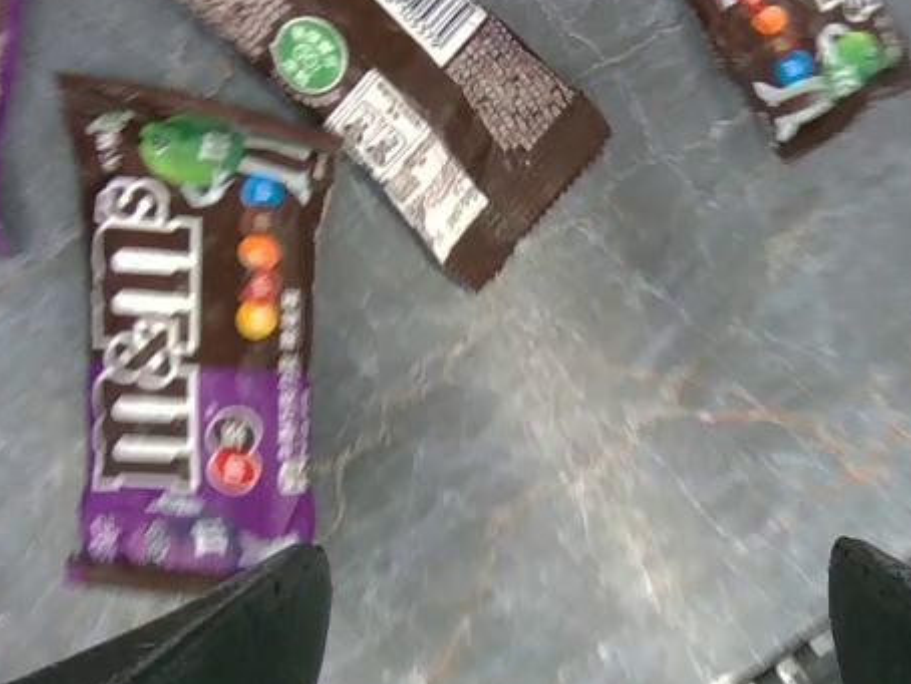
Laterally, the purple candy bag at (201,171) lies away from the gripper tips by 8.6cm left.
The gap from the gripper tips to the brown candy bag at (805,37) is around 16.6cm.
In the gripper's forward direction, the gap from the tips to the purple candy bag at (201,171) measures 9.7cm.
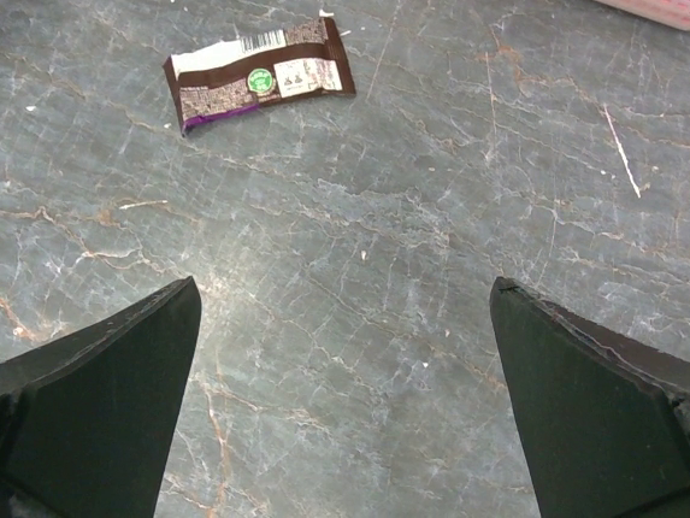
Laterally, the dark packet at (278,66) lies away from the gripper tips by 4.6cm left.
In the gripper's forward direction, the gap from the tips to the dark packet at (278,66) measures 22.8cm.
